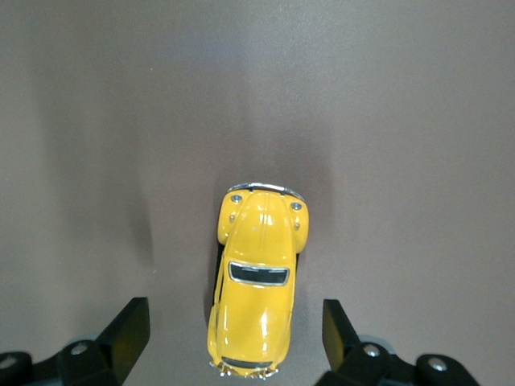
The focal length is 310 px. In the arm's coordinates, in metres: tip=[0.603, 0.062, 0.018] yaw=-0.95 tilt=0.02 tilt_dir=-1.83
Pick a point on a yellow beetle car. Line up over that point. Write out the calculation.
Yellow beetle car: pixel (263, 221)
Where the gripper would land: (239, 307)
Gap right in the picture ≈ 0.014 m
Gap up in the picture ≈ 0.048 m
Picture right, in the arm's axes = (cos(yaw), sin(yaw)) = (cos(-0.95), sin(-0.95)) = (0.582, -0.813)
Picture up, in the arm's axes = (-sin(yaw), cos(yaw)) = (0.813, 0.582)
Move = gap right × picture right + gap up × picture up = 0.014 × (0.582, -0.813) + 0.048 × (0.813, 0.582) = (0.047, 0.017) m
Target = tip + move = (0.603, 0.062) + (0.047, 0.017) = (0.650, 0.079) m
Length of the move = √(0.047² + 0.017²) = 0.050 m
Lined up before moving (within 0.02 m)? 0.050 ≥ 0.02, so no
